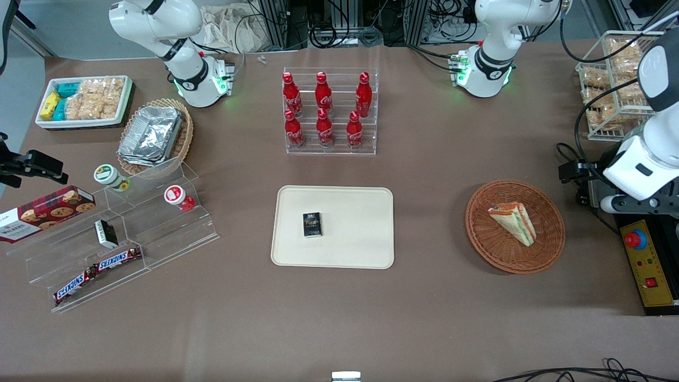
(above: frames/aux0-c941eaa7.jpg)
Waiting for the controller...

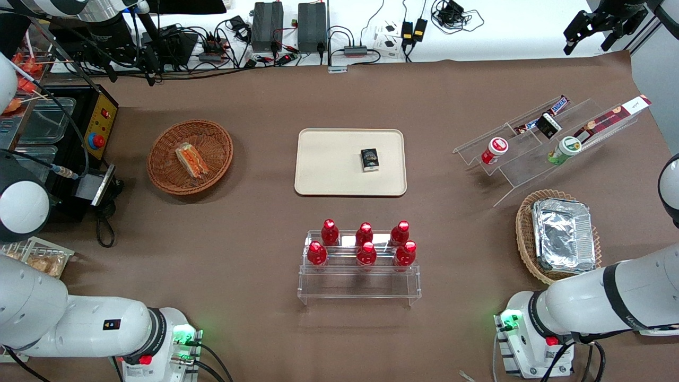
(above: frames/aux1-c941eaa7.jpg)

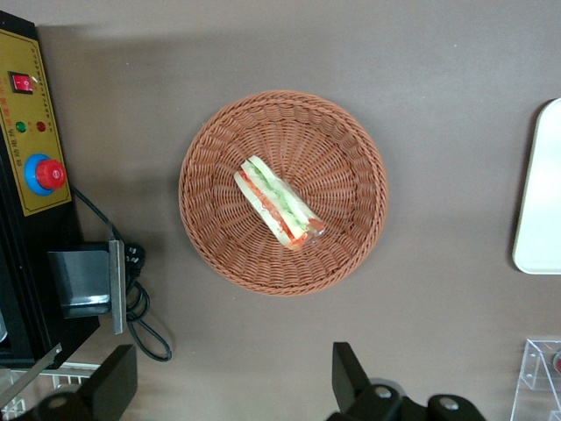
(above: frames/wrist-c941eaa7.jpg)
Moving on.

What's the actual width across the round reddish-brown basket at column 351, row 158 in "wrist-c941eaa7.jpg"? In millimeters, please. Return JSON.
{"answer_mm": 292}
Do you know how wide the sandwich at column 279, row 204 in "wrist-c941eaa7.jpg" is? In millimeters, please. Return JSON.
{"answer_mm": 54}
